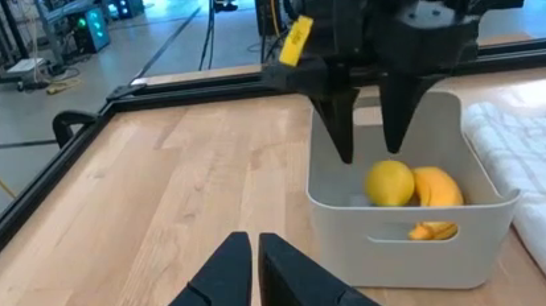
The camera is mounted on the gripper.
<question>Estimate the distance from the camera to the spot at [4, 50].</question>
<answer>392.7cm</answer>
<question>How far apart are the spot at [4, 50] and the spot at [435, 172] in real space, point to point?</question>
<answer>459.2cm</answer>
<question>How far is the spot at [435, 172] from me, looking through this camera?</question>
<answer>40.1cm</answer>
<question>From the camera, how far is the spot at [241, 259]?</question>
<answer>8.7cm</answer>
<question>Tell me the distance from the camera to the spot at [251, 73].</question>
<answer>75.8cm</answer>
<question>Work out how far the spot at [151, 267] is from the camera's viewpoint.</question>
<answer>37.3cm</answer>
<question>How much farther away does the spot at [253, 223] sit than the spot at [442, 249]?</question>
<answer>11.4cm</answer>
